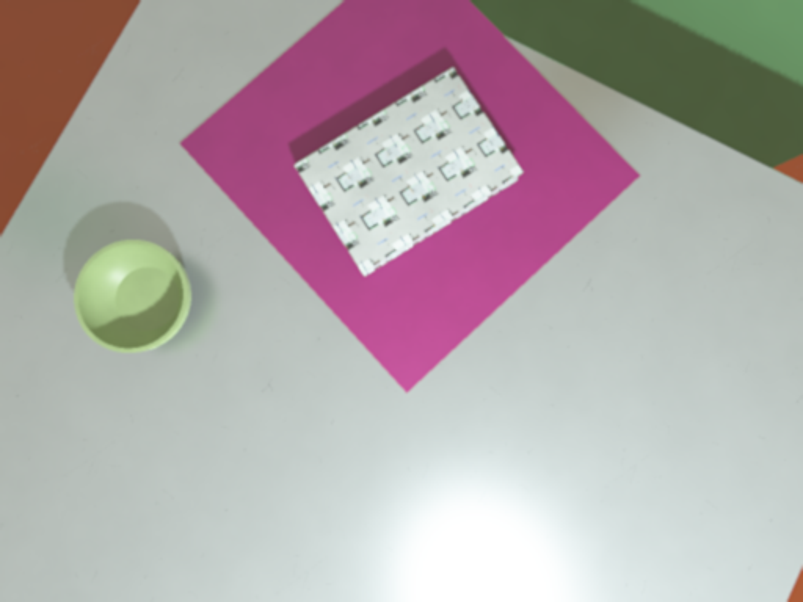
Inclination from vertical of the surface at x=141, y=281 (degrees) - 90 deg
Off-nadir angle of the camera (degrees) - 5 deg
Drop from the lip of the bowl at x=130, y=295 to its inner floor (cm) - 3.6 cm
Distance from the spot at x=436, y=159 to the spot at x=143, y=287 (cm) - 36.7 cm
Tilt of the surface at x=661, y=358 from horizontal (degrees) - 0 deg
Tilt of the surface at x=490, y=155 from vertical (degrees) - 90 deg
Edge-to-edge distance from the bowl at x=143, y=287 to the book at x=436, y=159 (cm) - 16.3 cm
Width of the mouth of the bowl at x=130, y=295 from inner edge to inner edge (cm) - 11.3 cm
